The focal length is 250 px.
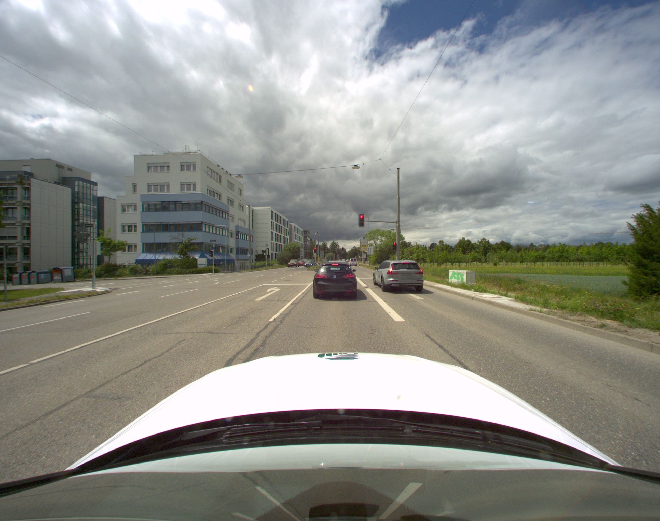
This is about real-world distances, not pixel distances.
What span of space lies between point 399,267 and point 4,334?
457 inches

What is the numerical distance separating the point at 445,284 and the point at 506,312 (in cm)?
658

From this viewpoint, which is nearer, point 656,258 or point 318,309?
point 318,309

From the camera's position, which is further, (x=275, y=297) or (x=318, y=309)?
(x=275, y=297)

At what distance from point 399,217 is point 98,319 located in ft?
77.8

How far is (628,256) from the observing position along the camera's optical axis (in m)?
13.2

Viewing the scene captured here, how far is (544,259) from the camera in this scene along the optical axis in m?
66.2

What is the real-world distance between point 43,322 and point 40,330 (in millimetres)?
1166

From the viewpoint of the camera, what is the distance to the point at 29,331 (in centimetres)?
580

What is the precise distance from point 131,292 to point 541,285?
24698 mm

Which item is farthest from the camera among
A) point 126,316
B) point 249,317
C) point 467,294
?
point 467,294

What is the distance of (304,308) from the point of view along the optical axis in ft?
25.3

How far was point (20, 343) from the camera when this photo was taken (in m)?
4.86

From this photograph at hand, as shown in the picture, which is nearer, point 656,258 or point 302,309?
point 302,309

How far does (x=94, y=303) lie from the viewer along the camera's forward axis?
10.1 metres

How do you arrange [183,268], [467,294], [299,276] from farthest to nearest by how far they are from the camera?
[183,268], [299,276], [467,294]

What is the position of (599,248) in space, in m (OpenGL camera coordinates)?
(64.36, 2.50, -59.97)

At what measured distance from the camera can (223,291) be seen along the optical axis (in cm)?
1275

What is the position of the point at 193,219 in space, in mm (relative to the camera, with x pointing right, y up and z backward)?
(-25059, 6935, -43709)

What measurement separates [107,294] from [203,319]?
11.4m

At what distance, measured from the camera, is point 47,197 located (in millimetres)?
46421

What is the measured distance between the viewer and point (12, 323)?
22.1 feet

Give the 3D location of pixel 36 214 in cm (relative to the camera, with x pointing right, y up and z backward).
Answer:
(-5414, 792, -4478)
